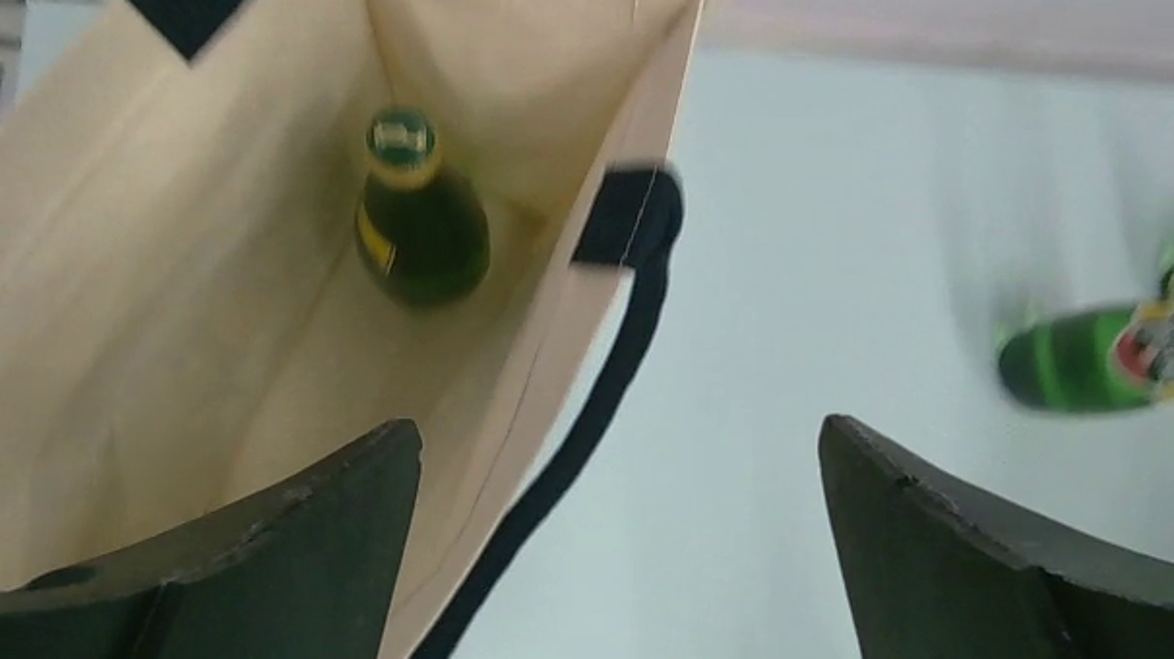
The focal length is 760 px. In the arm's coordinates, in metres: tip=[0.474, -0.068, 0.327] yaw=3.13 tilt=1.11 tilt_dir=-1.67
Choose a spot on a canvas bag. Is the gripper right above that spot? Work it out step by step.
Canvas bag: at (175, 278)
Going straight down, the gripper lands at: (532, 484)
Gap right in the picture ≈ -0.149 m
Gap up in the picture ≈ 0.073 m
Picture right, in the arm's axes = (cos(yaw), sin(yaw)) = (cos(3.13), sin(3.13)) = (-1.000, 0.012)
Picture up, in the arm's axes = (-sin(yaw), cos(yaw)) = (-0.012, -1.000)
Move = gap right × picture right + gap up × picture up = -0.149 × (-1.000, 0.012) + 0.073 × (-0.012, -1.000) = (0.148, -0.075) m
Goal = tip + move = (0.474, -0.068) + (0.148, -0.075) = (0.622, -0.143) m
Length of the move = √(0.148² + (-0.075)²) = 0.166 m
Lined up (within 0.02 m)? 0.166 ≥ 0.02, so no
